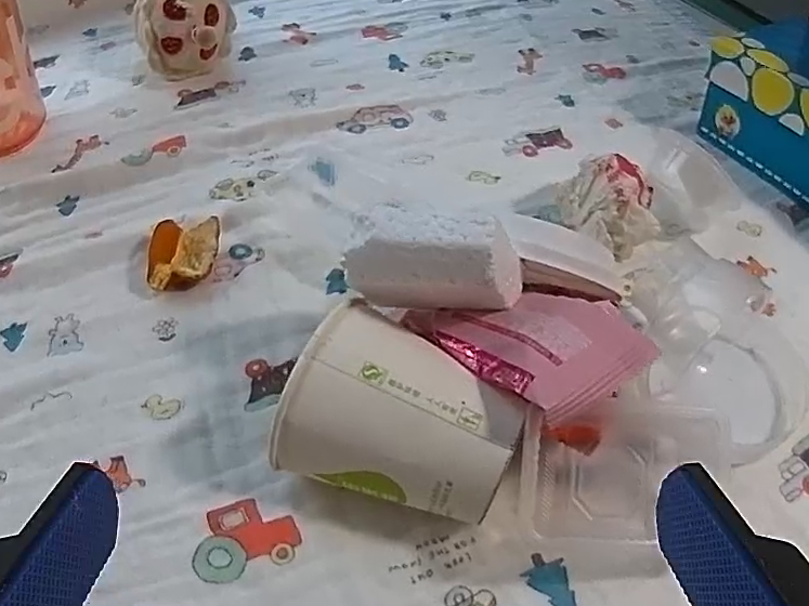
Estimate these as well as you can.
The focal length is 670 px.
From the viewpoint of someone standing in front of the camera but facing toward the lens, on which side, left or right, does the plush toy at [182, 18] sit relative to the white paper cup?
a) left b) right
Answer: b) right
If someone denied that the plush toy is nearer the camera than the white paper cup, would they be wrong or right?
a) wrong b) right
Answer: b) right
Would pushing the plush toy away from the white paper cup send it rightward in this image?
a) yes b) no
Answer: b) no
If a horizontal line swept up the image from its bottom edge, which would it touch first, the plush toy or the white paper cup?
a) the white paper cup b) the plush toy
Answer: a) the white paper cup
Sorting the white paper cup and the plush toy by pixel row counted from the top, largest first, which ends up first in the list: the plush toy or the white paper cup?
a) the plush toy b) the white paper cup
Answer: b) the white paper cup
